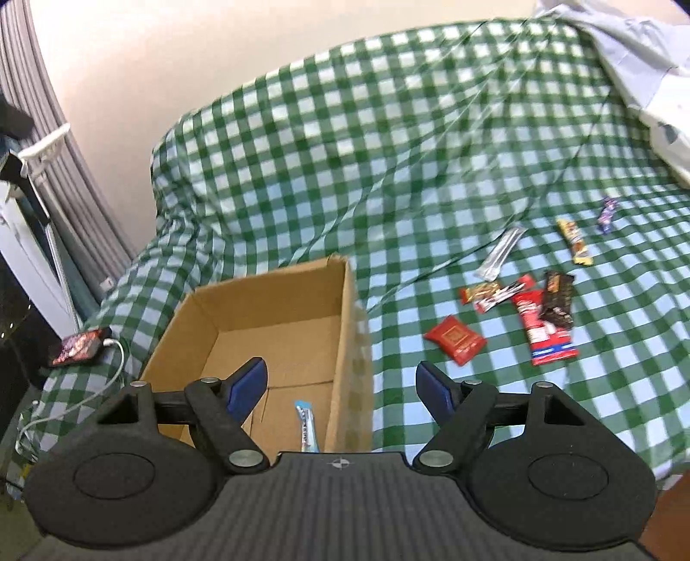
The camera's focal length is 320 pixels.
1. quick q: point <105, 162> farther from cam than the small purple candy near <606, 213>?
Yes.
2. Measure how far the yellow bar near <573, 235> and the small purple candy near <606, 213> are from each other.
Measured in 3D, the distance from the yellow bar near <573, 235> to the small purple candy near <606, 213> is 12.5 cm.
3. Could you estimate how far the open cardboard box near <276, 336> is from the camera?
The z-distance from the camera to the open cardboard box near <276, 336> is 51.0 cm.
4. I want to know how far point <106, 241> is from point <88, 202>.
The actual distance between point <106, 241> and point <88, 202> is close to 15.8 cm.
5. Distance from camera: which is greater, the silver stick near <502, 252> or point <88, 202>?
In this photo, of the silver stick near <502, 252> and point <88, 202>, the more distant one is point <88, 202>.
